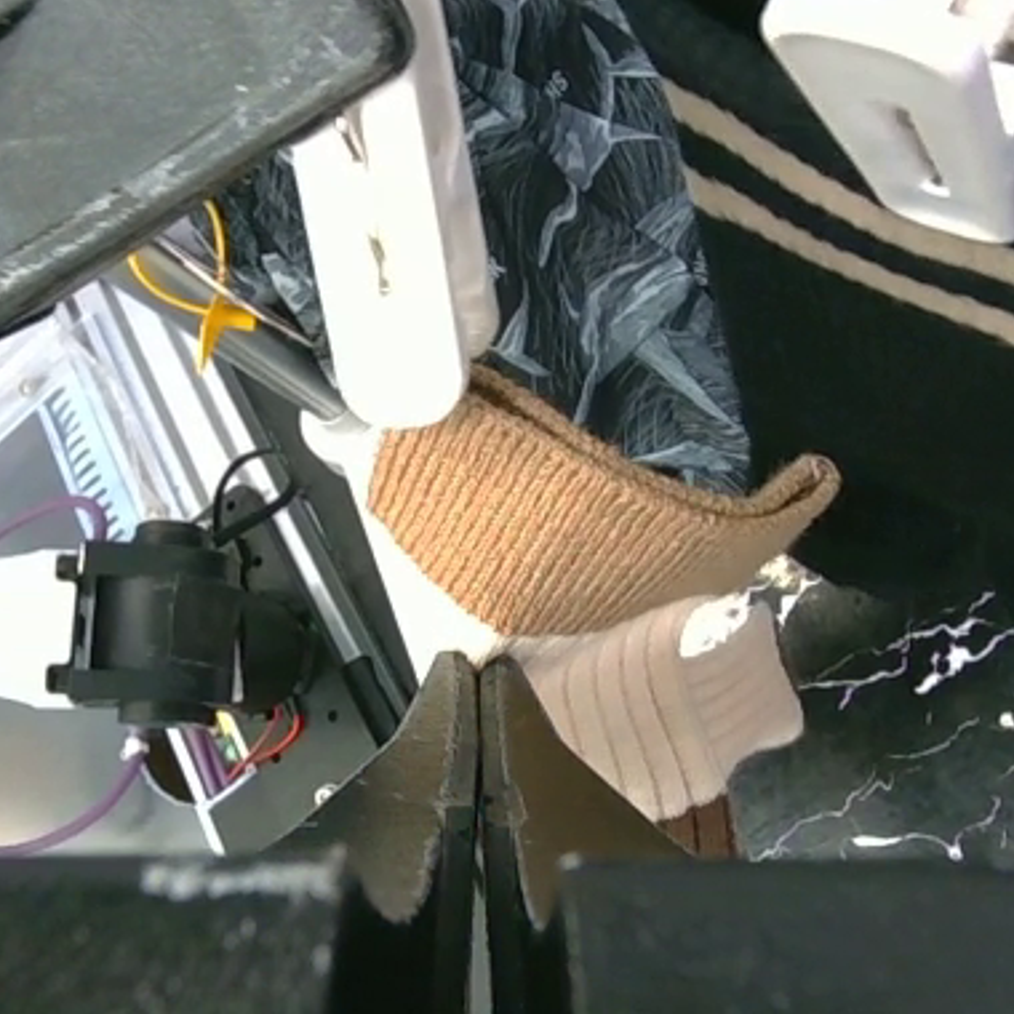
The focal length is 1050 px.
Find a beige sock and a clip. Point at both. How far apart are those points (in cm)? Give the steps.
Beige sock: pixel (575, 516), depth: about 12.9 cm
Clip: pixel (401, 262), depth: about 10.9 cm
Offset in the image plane: about 3.3 cm
Depth offset = 12.9 - 10.9 = 2.0 cm
Total distance = sqrt(offset in the image plane^2 + depth offset^2) = sqrt(3.3^2 + 2.0^2) = 3.9 cm
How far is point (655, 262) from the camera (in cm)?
41.1
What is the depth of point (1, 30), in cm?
10.3
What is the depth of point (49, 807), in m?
0.616
